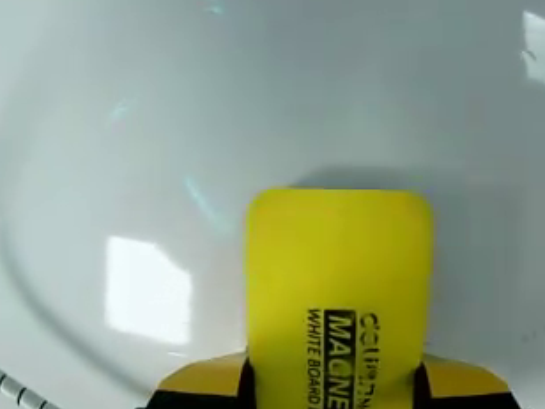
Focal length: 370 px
Input: Which is the more faraway one, the eraser located at x=340, y=298 or pixel x=107, y=38?
Output: pixel x=107, y=38
Input: Which is the more faraway one, pixel x=268, y=342 or the whiteboard located at x=114, y=30?
Output: whiteboard located at x=114, y=30
Input: Which is the more faraway one, pixel x=448, y=192 or pixel x=356, y=349?
Output: pixel x=448, y=192
Input: Which is the more faraway one, pixel x=287, y=314 or pixel x=257, y=105?
Output: pixel x=257, y=105
